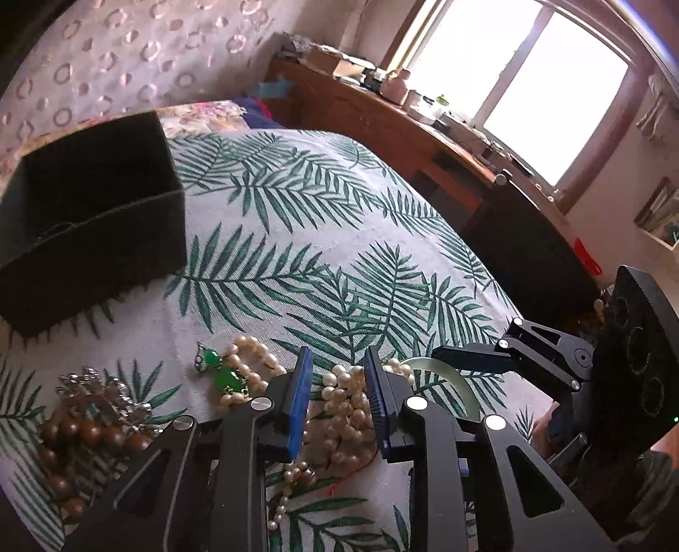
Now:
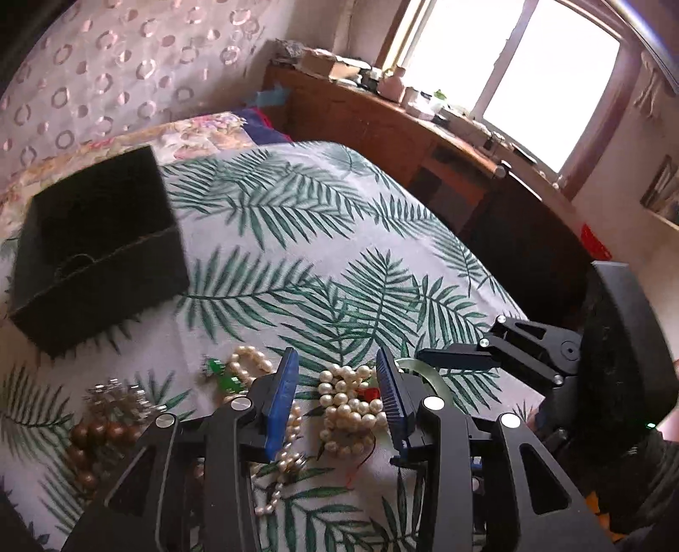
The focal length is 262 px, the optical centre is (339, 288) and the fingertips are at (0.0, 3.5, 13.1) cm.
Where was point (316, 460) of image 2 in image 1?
[325, 469]
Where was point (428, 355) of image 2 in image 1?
[447, 353]
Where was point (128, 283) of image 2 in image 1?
[119, 253]
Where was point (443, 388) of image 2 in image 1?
[466, 390]
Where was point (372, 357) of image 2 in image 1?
[384, 355]
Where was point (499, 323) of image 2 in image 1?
[516, 325]
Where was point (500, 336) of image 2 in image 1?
[517, 338]
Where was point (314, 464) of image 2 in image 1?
[323, 474]
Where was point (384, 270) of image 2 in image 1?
[394, 265]
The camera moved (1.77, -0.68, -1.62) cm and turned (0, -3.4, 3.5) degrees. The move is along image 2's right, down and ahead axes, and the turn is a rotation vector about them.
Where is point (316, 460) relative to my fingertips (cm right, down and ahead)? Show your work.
Same point in image 1: (325, 469)
Lens distortion: too large to triangulate
Depth by eye ≈ 12.3 cm
Right of the camera ≈ -1.2 cm
Down from the camera ≈ 9.6 cm
Offset = (right, down, depth) - fingertips = (-1.2, 9.6, 12.3) - (0.0, 3.5, 13.1) = (-1.2, 6.1, -0.8) cm
Would the fingertips close on that exact spot? no
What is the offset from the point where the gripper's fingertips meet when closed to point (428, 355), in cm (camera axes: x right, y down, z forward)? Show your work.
Same point in image 1: (447, 353)
Lens distortion: too large to triangulate
Depth by eye ≈ 16.7 cm
Right of the camera ≈ 6.1 cm
Down from the camera ≈ 4.6 cm
Offset = (right, down, depth) - fingertips = (6.1, 4.6, 16.7) - (0.0, 3.5, 13.1) = (6.1, 1.1, 3.6) cm
Would the fingertips close on that exact spot? no
